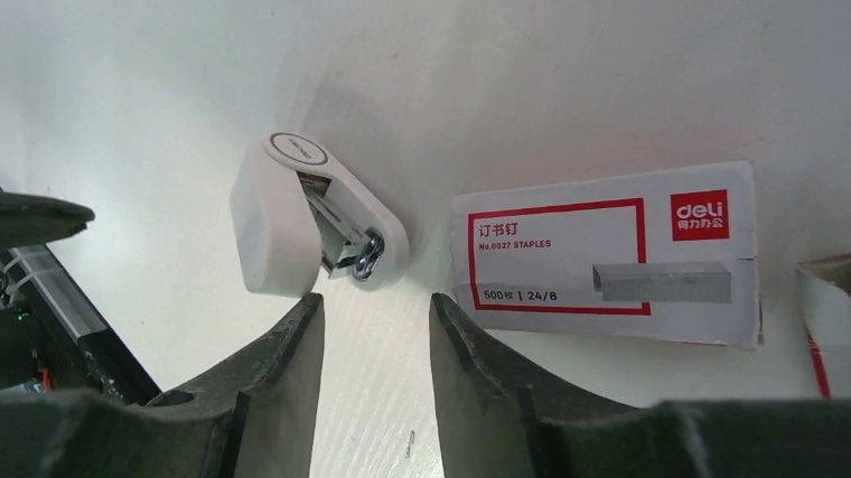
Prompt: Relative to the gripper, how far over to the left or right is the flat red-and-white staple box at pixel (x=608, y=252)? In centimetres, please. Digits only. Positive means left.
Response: -5.3

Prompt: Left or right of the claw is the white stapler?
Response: left

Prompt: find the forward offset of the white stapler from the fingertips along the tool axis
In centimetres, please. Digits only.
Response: 1.2

